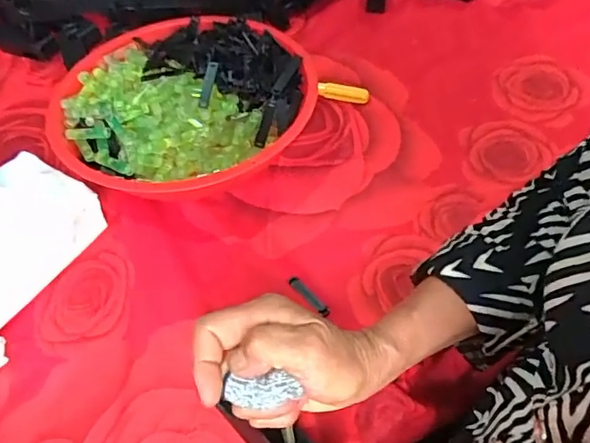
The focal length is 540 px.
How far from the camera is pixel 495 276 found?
353 millimetres

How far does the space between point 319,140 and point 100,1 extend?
1.152 ft

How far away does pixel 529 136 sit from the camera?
56.4 cm

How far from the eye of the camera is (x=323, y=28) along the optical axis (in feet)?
2.300

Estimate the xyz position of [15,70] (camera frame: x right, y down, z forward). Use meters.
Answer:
(-0.364, -0.196, 0.687)

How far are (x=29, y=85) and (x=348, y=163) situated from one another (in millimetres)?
421

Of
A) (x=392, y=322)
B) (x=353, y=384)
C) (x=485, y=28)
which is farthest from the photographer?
(x=485, y=28)

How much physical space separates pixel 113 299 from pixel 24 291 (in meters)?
0.072

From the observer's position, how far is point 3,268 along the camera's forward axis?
1.392 feet

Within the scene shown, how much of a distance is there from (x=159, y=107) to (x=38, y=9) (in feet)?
1.001

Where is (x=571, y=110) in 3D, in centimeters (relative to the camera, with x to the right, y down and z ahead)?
(29.4, -11.7, 58.7)

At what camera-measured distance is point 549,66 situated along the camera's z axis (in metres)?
0.632

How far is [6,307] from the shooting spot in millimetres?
429

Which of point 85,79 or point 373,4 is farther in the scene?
point 373,4

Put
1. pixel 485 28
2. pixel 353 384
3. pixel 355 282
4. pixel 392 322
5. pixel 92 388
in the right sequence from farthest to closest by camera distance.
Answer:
pixel 485 28 > pixel 355 282 > pixel 92 388 > pixel 392 322 > pixel 353 384

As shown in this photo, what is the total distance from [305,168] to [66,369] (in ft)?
0.916

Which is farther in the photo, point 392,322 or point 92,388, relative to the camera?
point 92,388

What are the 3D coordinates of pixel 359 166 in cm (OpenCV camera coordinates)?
(6.3, -5.4, 53.4)

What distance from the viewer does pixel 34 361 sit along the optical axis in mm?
417

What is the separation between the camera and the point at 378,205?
507 mm

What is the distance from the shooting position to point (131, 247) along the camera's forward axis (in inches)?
18.86

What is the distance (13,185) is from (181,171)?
14.4cm

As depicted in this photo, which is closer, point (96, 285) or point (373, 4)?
point (96, 285)
